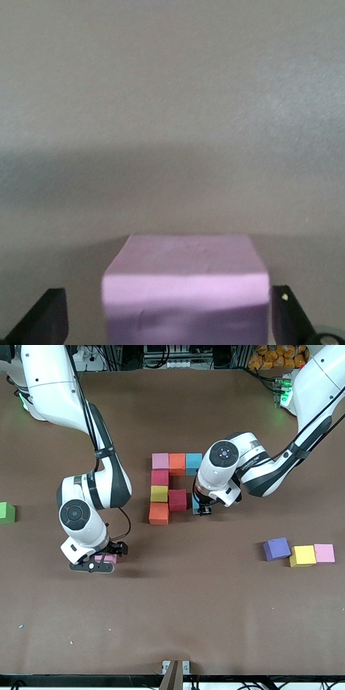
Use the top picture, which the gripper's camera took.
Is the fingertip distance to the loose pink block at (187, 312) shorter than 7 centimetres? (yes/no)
Yes
